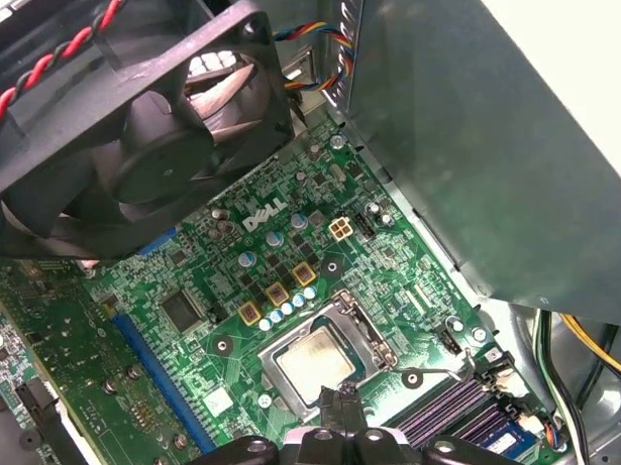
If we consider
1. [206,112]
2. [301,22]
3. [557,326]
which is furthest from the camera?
[557,326]

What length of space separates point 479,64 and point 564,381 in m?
0.206

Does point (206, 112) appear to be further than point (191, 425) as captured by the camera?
No

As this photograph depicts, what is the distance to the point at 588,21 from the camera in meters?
0.084

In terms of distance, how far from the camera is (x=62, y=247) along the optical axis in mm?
133

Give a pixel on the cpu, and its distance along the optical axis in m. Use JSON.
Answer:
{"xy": [314, 359], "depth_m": 0.214}

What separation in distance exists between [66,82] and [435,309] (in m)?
0.196

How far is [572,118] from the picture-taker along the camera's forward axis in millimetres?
84

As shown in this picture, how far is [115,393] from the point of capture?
17.6 centimetres

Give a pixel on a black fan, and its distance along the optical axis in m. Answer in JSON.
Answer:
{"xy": [143, 144], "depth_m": 0.114}

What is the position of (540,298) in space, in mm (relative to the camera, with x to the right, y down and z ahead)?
(90, 26, 154)

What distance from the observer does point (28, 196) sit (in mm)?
110

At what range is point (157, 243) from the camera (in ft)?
0.728

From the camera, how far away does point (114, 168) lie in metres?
0.115

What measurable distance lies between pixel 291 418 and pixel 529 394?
0.124m

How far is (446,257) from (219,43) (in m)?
0.179

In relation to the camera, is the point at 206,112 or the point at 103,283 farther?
the point at 103,283

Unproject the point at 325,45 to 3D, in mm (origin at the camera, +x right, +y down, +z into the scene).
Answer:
(7, -83, 178)

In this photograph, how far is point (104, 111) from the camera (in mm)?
84
